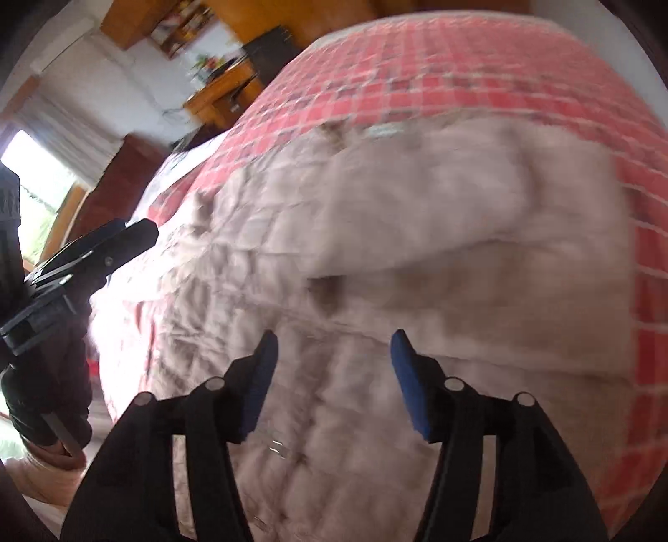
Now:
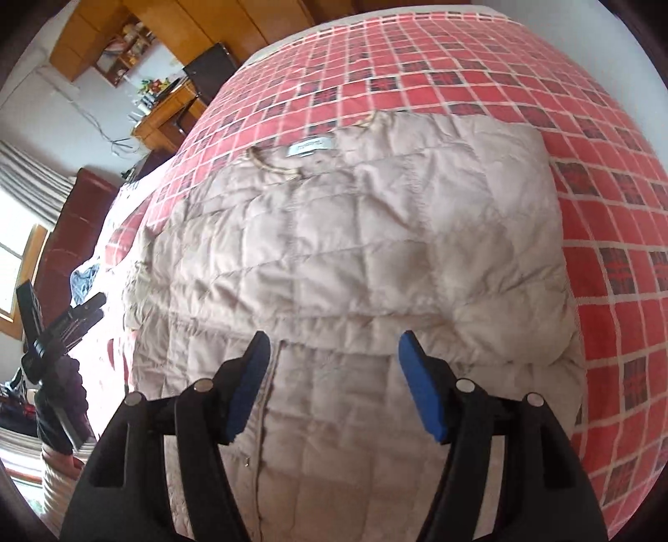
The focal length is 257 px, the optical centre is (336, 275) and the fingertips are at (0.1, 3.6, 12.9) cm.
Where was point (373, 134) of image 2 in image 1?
[456, 129]
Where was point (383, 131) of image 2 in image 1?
[467, 127]
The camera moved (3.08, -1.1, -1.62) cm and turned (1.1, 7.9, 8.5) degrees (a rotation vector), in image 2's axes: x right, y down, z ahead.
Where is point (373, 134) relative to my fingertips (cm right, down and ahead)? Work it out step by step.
Match in image 1: (456, 129)
Lens distortion: too large to triangulate
Estimated depth ≈ 24.4 cm
Right of the camera ≈ 4.0 cm
Down from the camera ≈ -15.2 cm
From the fingertips = (right, down, depth) - fingertips = (4.0, -15.2, 24.4) - (0.1, 3.6, 12.9) = (3.9, -18.8, 11.5) cm
If I closed now, would that point be between the fingertips? no
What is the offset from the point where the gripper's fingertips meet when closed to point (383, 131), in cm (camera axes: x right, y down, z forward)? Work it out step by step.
Match in image 1: (467, 127)
Lens distortion: too large to triangulate
Estimated depth ≈ 24.1 cm
Right of the camera ≈ 5.1 cm
Down from the camera ≈ -15.6 cm
From the fingertips = (right, down, depth) - fingertips = (5.1, -15.6, 24.1) - (0.1, 3.6, 12.9) = (5.0, -19.2, 11.2) cm
If I closed now, would that point be between the fingertips? no
